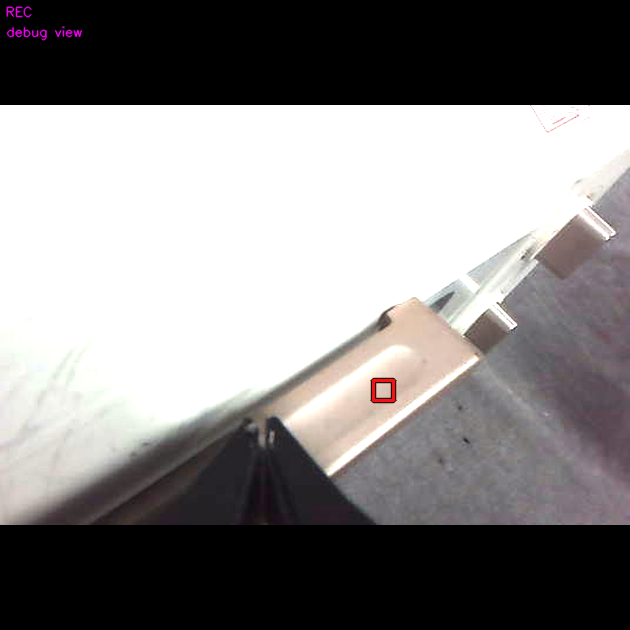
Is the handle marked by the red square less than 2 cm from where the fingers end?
no

